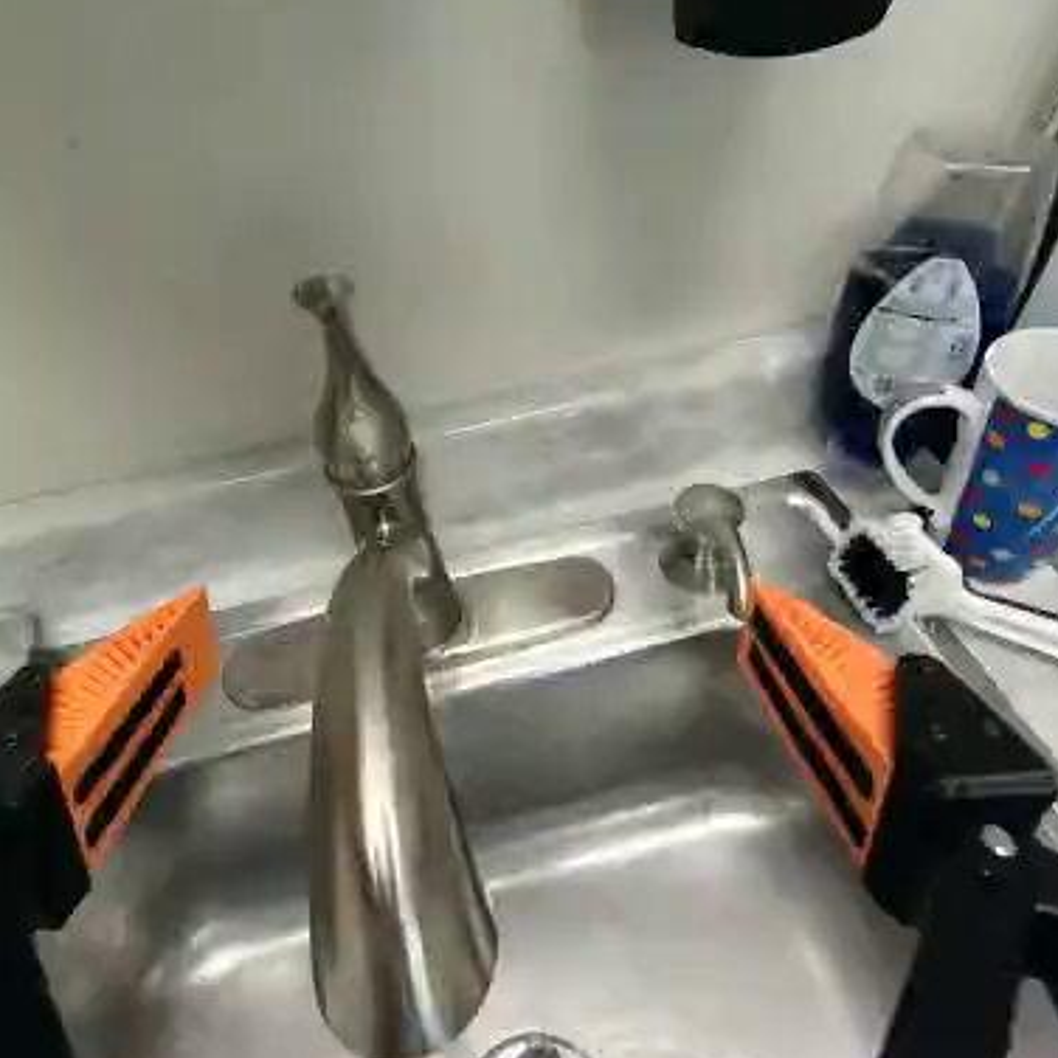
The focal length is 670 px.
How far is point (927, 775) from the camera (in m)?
0.111
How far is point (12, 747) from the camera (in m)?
0.117
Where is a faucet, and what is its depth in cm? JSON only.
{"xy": [398, 899], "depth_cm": 17.4}
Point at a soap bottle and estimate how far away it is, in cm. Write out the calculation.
Location: (929, 294)
Opposite edges: (868, 459), (988, 140)
Apparent size = sqrt((988 - 868)^2 + (459 - 140)^2) = 341 px
Actual size: about 20.4 cm
Depth = focal length * actual size / apparent size = 670 * 20.4 / 341 = 40.1 cm
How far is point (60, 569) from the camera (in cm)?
45.2
